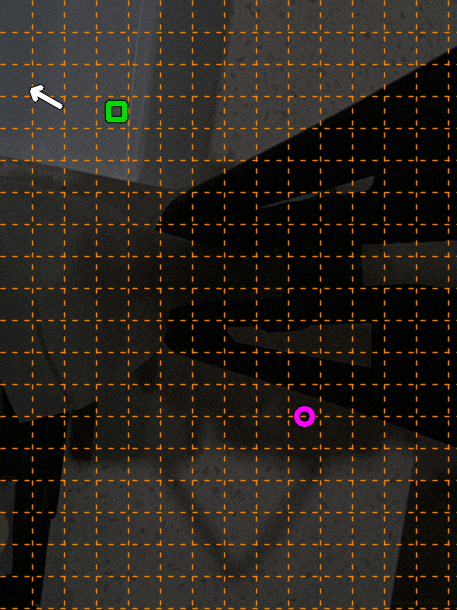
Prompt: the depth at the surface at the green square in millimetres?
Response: The photo places the surface at the green square at a depth of 379 mm.

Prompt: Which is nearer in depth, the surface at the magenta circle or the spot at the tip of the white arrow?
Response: Out of the surface at the magenta circle and the spot at the tip of the white arrow, closest to the camera is the surface at the magenta circle.

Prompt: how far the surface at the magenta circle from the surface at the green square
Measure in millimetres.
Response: The vector from the surface at the magenta circle to the surface at the green square has a length of 210 mm.

